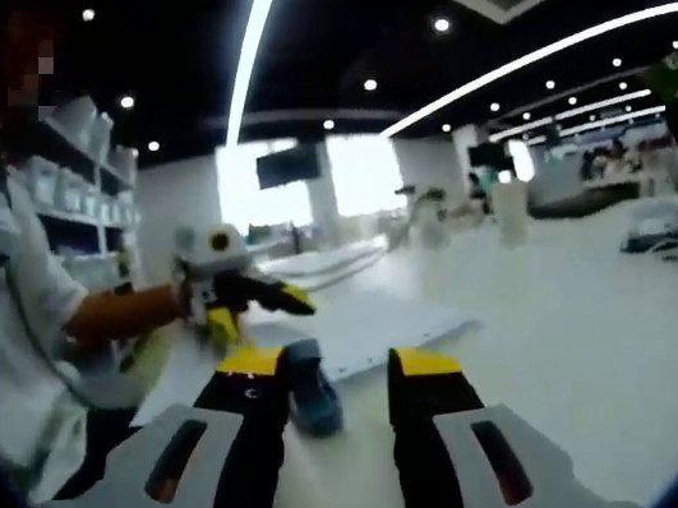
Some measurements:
How far from the camera would you say point <335, 208> is (feet)? Just the number.
16.2
Say which is more distant from the camera: point <171, 389> or point <420, 101>.
point <420, 101>
What's the distance from my viewpoint to point <271, 130> (feet)? Just the number.
15.1
For this image, is the camera closer to point <388, 63> or not, when compared with point <369, 255>?
no
Please report the distance between the lens and point <510, 77>. Give it in feet. Just the number.
11.0
